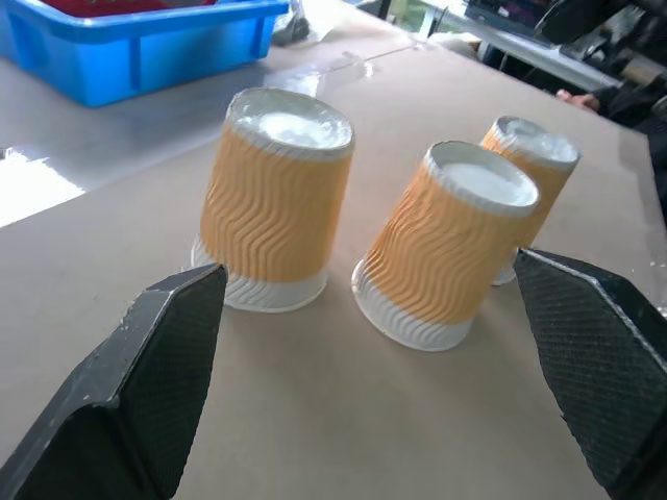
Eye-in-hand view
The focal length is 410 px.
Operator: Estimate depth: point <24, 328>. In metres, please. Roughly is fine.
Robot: The depth is 0.15 metres.
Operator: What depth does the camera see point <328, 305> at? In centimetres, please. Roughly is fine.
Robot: 21 centimetres from the camera.
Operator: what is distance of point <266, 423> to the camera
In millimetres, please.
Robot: The camera is 156 millimetres from point <266, 423>.
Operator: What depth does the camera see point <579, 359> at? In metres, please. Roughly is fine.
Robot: The depth is 0.07 metres.
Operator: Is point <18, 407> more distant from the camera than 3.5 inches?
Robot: Yes.
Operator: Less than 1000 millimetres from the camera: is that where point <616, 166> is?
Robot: Yes.
